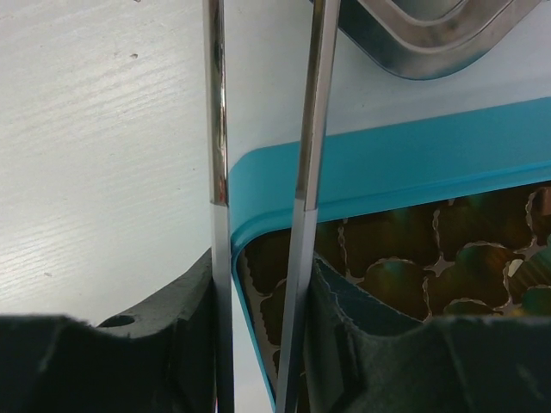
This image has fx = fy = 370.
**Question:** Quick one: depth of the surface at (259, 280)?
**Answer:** ~16.7 cm

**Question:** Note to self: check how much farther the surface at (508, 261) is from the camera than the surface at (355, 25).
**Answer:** ~4.4 cm

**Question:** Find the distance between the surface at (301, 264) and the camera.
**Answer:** ~10.4 cm

